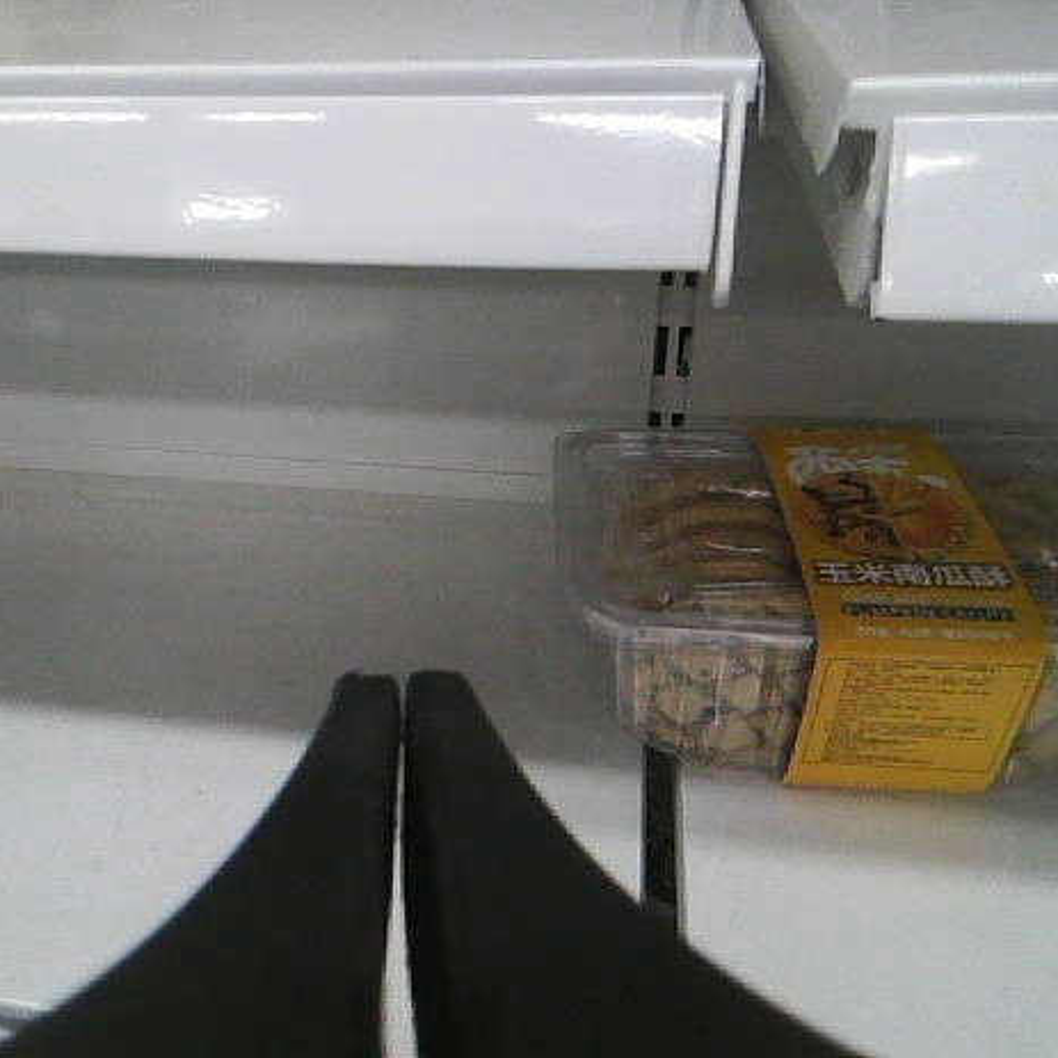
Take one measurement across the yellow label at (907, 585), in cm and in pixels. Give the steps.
Real size ≈ 15.7 cm
Endpoints: (895, 431), (923, 789)
Apparent size = √((923 - 895)² + (789 - 431)²) = 359 px
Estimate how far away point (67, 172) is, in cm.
24.1
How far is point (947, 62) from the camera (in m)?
0.18
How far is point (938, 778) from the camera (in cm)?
42.8
